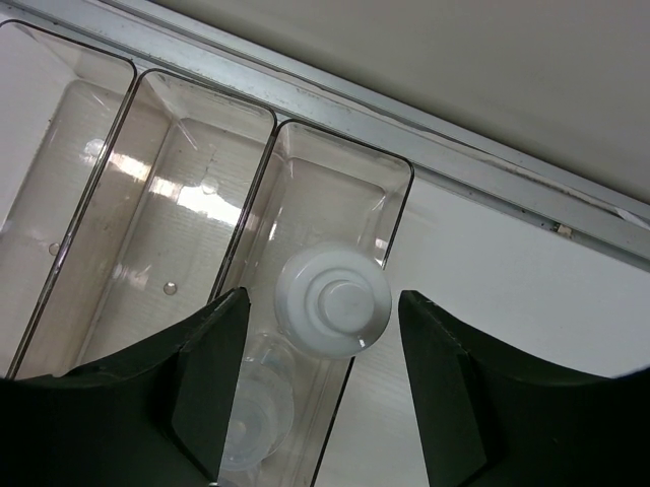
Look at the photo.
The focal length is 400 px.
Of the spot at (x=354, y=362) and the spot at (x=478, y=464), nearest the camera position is the spot at (x=478, y=464).
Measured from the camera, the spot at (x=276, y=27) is 27.3cm away.
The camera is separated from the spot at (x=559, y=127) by 25.8cm.
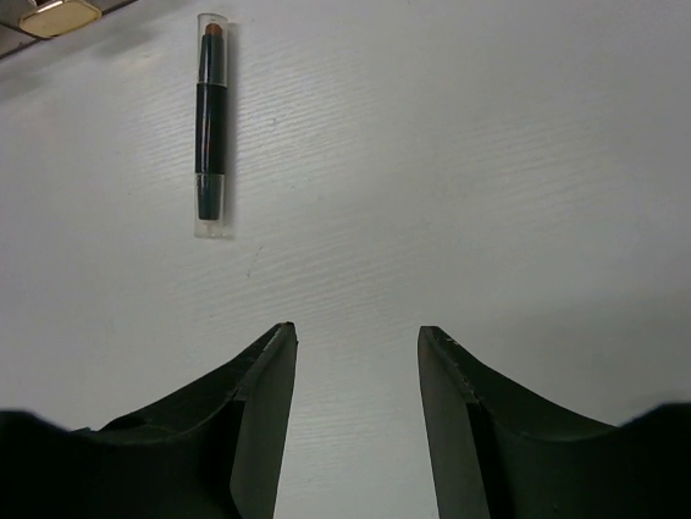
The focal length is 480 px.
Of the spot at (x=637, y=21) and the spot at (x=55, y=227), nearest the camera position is the spot at (x=637, y=21).
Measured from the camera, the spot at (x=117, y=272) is 30.5cm away.
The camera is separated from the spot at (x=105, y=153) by 29.6cm.
